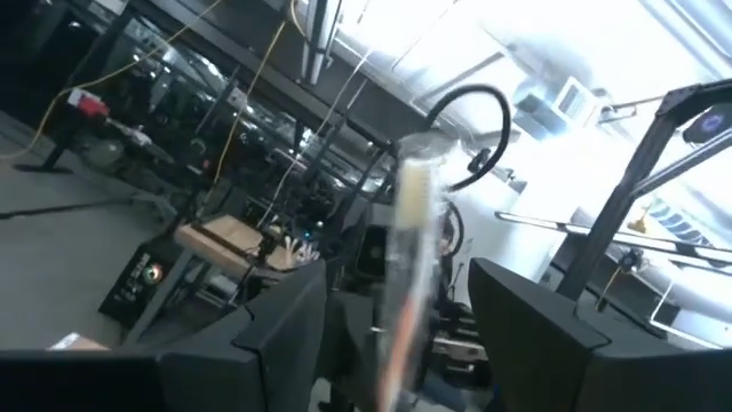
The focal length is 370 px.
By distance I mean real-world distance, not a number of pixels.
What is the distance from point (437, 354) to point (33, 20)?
558.1 cm

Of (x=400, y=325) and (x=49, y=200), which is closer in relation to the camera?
(x=400, y=325)

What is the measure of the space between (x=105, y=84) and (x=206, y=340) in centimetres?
512.2

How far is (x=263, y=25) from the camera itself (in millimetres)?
4425

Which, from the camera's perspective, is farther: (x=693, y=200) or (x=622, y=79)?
(x=693, y=200)

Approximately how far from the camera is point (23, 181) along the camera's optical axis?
3.28 m

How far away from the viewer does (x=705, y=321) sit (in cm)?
468.4

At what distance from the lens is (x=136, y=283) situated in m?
2.27

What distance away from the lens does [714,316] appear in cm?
463.9

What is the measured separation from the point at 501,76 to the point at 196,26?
136.46 inches

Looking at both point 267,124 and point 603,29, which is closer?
point 603,29

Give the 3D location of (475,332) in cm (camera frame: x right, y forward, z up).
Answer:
(7.6, 26.4, -8.8)

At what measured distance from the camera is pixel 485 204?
4.90 meters

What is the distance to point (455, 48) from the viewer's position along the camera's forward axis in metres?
3.42

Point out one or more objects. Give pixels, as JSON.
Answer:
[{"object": "wrapped toothbrush", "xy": [403, 275]}]

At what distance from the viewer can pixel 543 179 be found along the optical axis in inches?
178.53

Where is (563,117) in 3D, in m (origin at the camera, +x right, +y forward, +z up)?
(1.529, 2.887, 0.724)

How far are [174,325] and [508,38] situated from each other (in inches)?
124.60
